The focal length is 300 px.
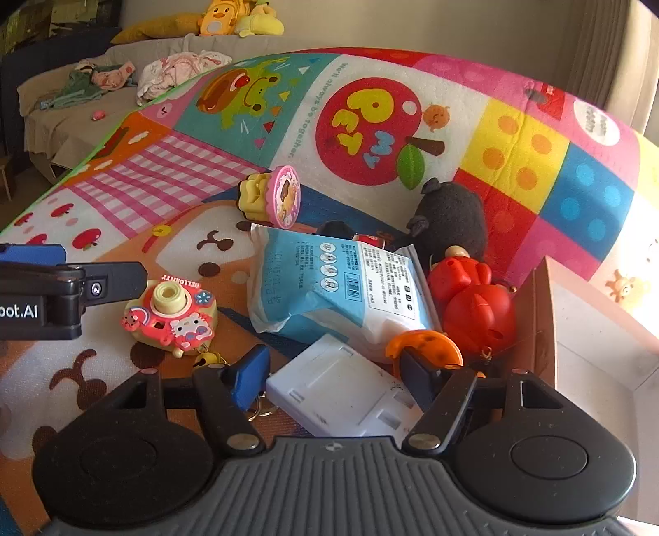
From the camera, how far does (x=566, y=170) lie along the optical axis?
238 mm

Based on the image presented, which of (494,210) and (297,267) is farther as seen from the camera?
(494,210)

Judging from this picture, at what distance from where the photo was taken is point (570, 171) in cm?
23.6

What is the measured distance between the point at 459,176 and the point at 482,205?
0.05m

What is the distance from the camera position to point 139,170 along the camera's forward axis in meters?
0.32

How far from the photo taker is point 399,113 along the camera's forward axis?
0.29 m

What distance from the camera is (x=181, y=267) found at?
20.9cm

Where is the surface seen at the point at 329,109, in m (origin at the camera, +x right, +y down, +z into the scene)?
(-0.004, -0.198, 0.322)

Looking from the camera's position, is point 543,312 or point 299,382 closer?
point 299,382

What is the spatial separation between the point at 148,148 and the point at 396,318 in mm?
427

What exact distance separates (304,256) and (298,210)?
5.37 inches

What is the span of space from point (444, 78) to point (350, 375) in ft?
1.09

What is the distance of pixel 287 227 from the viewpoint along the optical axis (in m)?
0.27

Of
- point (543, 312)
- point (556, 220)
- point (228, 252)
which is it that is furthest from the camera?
point (556, 220)

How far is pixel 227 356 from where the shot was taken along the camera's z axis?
0.545 feet

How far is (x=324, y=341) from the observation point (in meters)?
0.14

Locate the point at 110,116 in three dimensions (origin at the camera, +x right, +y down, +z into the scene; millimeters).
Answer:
(-768, -559, 743)

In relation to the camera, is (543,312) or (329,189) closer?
(543,312)

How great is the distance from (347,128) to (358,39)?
97.0 centimetres

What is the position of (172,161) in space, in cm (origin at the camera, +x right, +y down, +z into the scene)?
(-21.3, -15.6, 34.7)

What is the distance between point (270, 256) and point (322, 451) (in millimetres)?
138

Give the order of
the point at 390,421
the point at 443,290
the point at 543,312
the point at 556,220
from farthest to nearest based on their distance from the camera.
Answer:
the point at 556,220 > the point at 443,290 > the point at 543,312 > the point at 390,421

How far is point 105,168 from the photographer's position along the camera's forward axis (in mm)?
318
